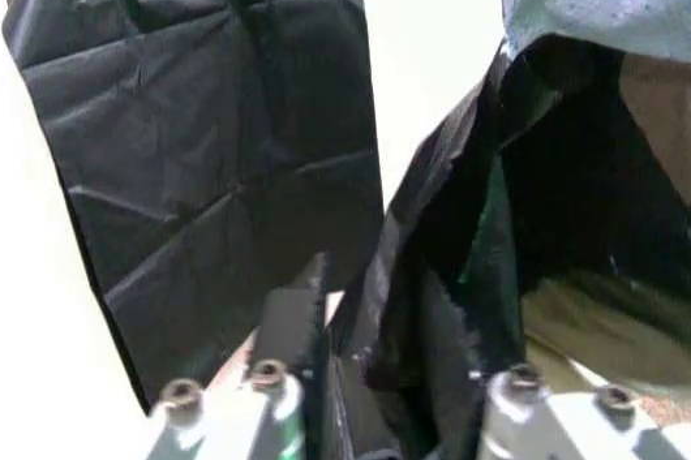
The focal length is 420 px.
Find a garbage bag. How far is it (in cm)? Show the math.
Location: (204, 104)
Edges: (65, 197), (370, 91)
Apparent size = sqrt((370 - 65)**2 + (197 - 91)**2) = 323 px
Actual size ~ 27.5 cm
Distance = focal length * actual size / apparent size = 420 * 27.5 / 323 = 35.8 cm
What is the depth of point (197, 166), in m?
0.373
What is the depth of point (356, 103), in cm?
41.8
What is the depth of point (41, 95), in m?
0.262
